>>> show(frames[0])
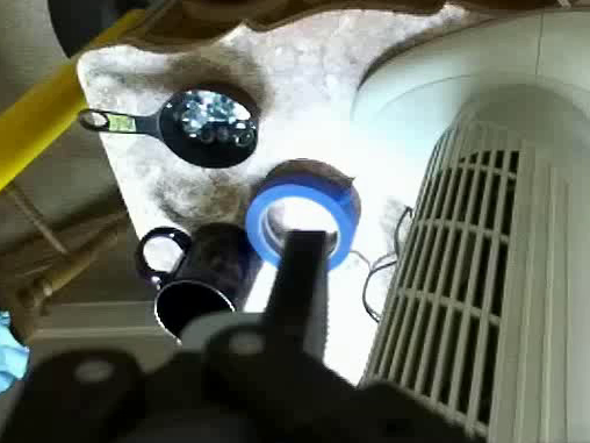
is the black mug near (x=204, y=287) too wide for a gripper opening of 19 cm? Nope
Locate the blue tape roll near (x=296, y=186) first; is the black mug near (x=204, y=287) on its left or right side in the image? Left
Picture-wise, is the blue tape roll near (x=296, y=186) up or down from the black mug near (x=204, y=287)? Up
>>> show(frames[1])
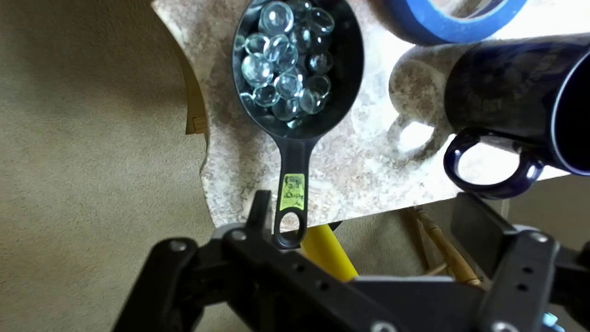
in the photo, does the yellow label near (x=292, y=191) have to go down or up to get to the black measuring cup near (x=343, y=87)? Up
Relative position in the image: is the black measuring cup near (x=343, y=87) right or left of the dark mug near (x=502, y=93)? Left
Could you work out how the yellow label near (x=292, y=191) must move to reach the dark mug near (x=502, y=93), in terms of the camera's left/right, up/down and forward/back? Right by 13.4 cm, up by 6.4 cm, back by 1.1 cm
